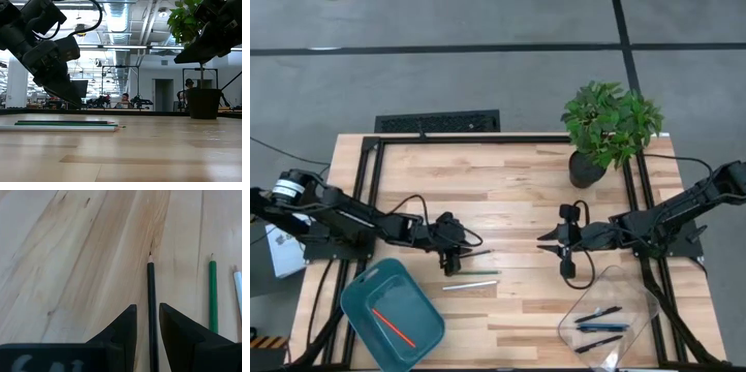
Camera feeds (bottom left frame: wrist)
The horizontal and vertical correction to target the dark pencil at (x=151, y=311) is one centimetre right and two centimetres down.
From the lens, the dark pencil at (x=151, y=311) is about fourteen centimetres away.
